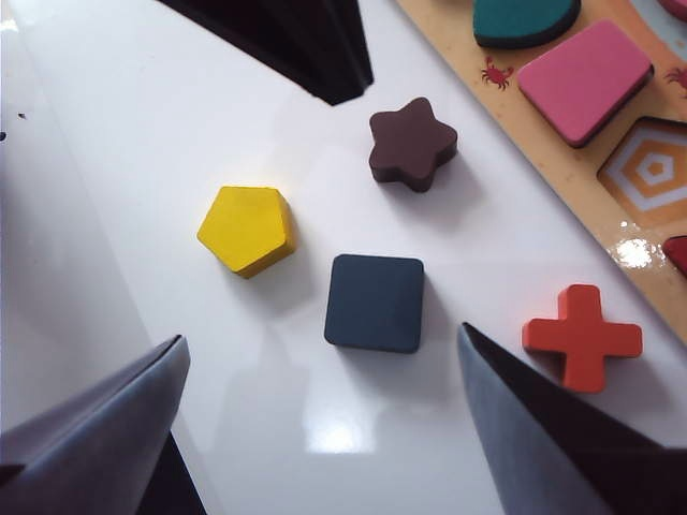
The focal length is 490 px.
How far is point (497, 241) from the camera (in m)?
0.181
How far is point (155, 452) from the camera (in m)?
0.100
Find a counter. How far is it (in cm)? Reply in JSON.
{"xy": [129, 129], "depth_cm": 22.0}
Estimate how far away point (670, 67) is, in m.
0.164
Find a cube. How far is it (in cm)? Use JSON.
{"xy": [375, 300], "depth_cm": 16.9}
